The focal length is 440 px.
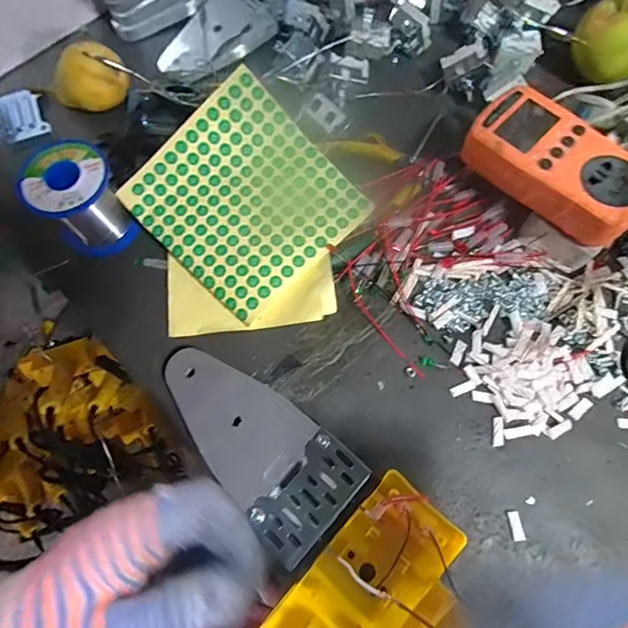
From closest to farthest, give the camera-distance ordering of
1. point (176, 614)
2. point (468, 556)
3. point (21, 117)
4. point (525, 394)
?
point (176, 614), point (468, 556), point (525, 394), point (21, 117)

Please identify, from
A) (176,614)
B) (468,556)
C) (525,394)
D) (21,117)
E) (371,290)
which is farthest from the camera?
(21,117)

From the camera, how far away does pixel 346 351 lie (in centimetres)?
33.2

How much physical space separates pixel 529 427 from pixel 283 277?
0.677 feet

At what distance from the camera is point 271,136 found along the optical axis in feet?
1.17

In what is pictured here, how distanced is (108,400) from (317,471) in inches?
32.80

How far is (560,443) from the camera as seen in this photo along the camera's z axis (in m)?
0.31

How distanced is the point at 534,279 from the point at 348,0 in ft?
1.01

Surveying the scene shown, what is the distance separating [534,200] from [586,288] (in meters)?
0.08

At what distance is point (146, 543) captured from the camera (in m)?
0.18

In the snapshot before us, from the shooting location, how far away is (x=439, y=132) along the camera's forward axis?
42.2 centimetres

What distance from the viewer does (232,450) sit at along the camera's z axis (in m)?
0.30

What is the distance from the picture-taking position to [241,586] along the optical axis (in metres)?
0.19

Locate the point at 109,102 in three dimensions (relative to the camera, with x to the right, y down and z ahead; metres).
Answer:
(-0.187, -0.194, 0.400)

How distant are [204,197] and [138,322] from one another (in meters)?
0.11

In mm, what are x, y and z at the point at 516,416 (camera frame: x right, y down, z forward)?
(143, 73, 310)

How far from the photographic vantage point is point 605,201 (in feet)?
0.97

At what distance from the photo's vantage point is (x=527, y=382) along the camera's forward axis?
1.016 ft

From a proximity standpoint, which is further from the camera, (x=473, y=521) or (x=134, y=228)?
(x=134, y=228)

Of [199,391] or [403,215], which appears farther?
[403,215]

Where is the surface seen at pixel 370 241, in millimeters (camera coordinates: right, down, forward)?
(45, -58, 350)

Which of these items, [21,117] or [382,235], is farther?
[21,117]

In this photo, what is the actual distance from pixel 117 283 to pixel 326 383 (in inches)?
7.51
